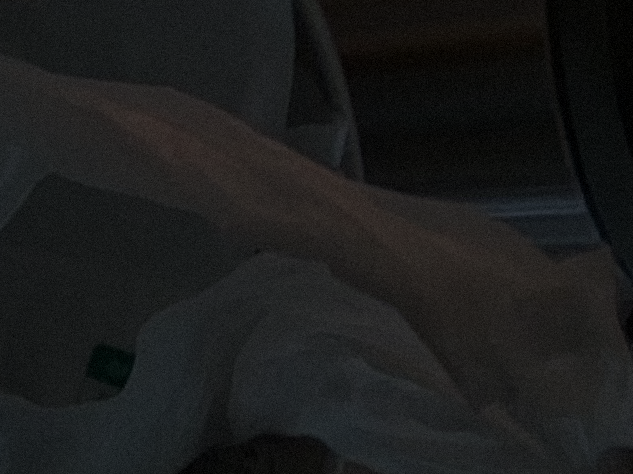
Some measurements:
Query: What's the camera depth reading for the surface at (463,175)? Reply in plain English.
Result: The surface at (463,175) is at a depth of 33.4 centimetres.
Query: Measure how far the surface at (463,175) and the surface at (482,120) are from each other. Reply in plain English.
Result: Straight-line distance, the surface at (463,175) to the surface at (482,120): 2.2 centimetres.
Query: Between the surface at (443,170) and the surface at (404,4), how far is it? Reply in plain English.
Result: The 3D distance between the surface at (404,4) and the surface at (443,170) comes to 5.5 centimetres.
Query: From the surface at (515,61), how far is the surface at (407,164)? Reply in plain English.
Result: A straight line from the surface at (515,61) to the surface at (407,164) would be 5.4 centimetres long.
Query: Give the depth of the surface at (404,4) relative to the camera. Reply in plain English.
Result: The surface at (404,4) sits 32.2 centimetres from the camera.
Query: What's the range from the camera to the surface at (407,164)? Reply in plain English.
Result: The depth of the surface at (407,164) is 34.2 centimetres.
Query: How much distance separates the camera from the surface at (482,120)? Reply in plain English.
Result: Looking through the camera, the surface at (482,120) is about 31.8 centimetres away.
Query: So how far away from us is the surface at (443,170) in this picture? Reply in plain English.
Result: Relative to the camera, the surface at (443,170) sits at a depth of 33.7 centimetres.
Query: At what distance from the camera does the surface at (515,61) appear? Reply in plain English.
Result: From the lens, the surface at (515,61) is about 30.5 centimetres away.
